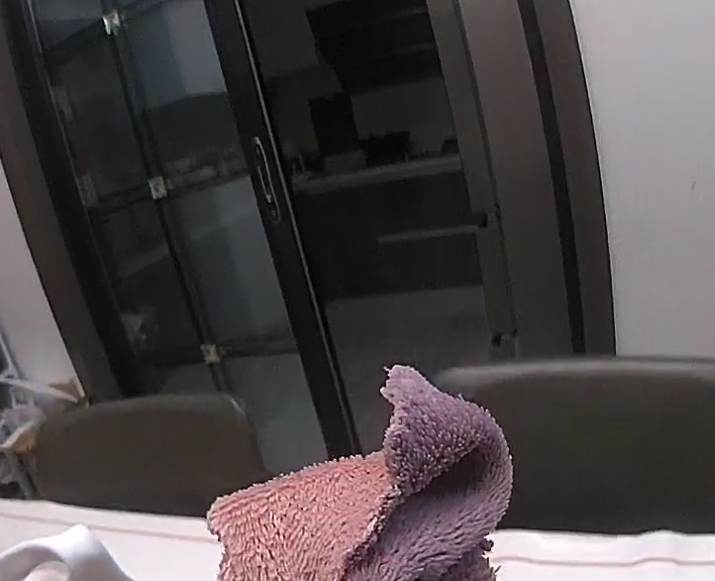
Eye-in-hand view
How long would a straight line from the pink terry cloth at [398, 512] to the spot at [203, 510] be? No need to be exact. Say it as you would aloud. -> Six hundred seventeen millimetres
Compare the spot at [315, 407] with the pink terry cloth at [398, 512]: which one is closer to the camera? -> The pink terry cloth at [398, 512]
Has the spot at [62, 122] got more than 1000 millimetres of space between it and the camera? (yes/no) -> Yes
